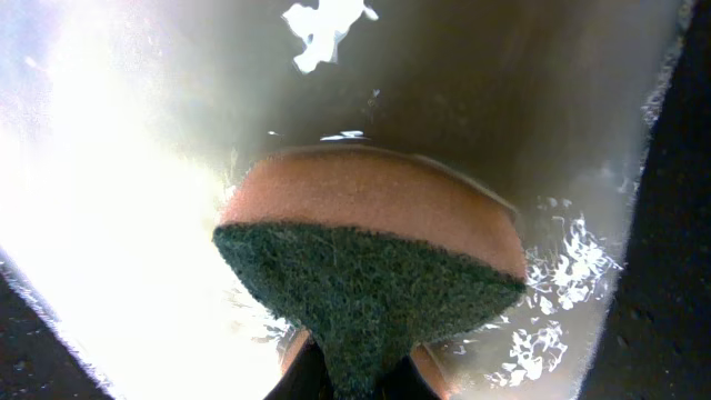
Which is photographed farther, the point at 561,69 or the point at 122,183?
the point at 122,183

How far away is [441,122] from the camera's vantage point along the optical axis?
0.069m

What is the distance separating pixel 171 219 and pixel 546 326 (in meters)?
0.101

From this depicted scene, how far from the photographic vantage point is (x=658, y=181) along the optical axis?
0.215 feet

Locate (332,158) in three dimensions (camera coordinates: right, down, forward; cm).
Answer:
(-0.4, -0.8, 7.4)

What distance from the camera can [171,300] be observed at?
11.0 centimetres

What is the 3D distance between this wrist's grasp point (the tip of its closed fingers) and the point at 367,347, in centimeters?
2.6

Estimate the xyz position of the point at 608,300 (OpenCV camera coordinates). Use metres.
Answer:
(0.061, 0.024, 0.085)

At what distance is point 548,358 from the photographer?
0.098 m

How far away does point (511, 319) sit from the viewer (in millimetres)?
93

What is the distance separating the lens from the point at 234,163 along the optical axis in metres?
0.081

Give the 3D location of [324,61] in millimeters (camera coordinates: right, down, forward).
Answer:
(-5, -25, 67)

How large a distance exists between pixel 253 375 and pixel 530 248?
0.329 feet

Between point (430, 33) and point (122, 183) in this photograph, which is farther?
point (122, 183)

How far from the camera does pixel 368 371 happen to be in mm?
62

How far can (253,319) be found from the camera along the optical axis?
109 millimetres

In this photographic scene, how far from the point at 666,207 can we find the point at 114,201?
0.399 ft

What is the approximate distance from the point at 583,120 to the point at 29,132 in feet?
0.393

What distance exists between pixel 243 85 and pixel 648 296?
0.092 metres

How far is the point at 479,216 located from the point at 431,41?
0.113 feet

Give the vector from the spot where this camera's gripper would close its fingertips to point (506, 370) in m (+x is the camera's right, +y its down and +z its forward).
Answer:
(0.045, 0.015, 0.009)

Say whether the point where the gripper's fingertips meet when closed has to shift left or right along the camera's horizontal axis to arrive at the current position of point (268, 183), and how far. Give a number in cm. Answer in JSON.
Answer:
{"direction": "left", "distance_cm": 1.7}

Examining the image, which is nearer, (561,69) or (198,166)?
(561,69)

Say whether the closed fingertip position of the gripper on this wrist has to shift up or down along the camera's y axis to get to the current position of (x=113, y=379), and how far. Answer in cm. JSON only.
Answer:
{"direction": "down", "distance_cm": 3.7}

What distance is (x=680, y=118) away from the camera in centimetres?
5.9
